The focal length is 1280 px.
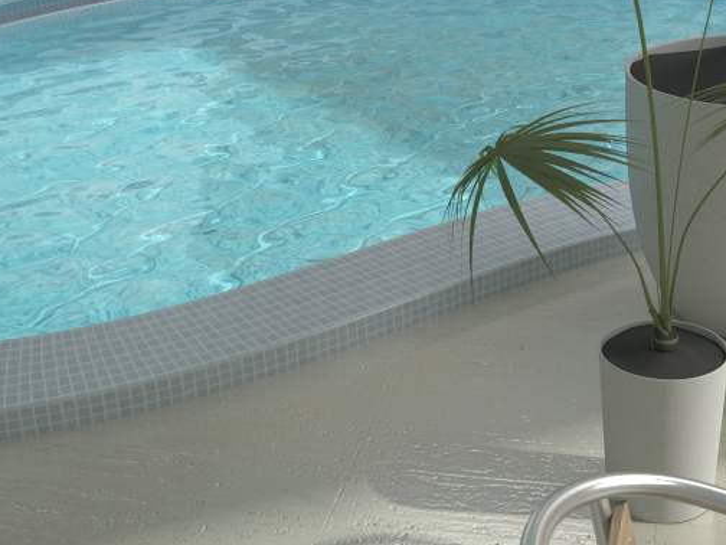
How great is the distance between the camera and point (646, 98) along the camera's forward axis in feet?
9.67

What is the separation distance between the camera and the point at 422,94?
238 inches

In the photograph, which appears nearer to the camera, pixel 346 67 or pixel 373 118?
pixel 373 118

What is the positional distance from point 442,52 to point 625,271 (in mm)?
3400

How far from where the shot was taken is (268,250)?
176 inches

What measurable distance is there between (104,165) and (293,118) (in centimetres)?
92

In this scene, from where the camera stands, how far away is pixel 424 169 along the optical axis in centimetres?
511

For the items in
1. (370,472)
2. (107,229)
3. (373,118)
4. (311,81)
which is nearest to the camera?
(370,472)

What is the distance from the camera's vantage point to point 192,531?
2.58 m

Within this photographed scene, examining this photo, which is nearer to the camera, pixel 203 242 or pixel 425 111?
pixel 203 242

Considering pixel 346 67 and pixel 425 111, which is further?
pixel 346 67

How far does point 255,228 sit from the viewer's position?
183 inches

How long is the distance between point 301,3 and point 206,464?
18.3 feet

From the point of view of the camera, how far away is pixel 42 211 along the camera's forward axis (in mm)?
4926

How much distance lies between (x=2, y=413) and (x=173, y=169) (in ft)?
8.17

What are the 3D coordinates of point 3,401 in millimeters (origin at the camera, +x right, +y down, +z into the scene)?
(-809, 287, 2930)

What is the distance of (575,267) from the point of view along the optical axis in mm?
3578

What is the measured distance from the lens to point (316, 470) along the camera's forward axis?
9.02ft

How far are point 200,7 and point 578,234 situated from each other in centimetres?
496

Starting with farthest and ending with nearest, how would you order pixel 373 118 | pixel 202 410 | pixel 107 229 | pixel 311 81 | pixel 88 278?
pixel 311 81
pixel 373 118
pixel 107 229
pixel 88 278
pixel 202 410

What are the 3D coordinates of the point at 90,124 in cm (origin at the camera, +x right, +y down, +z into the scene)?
(-126, -68, 590)

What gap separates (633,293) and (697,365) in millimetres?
1026

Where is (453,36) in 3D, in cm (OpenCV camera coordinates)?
(50, -131, 701)
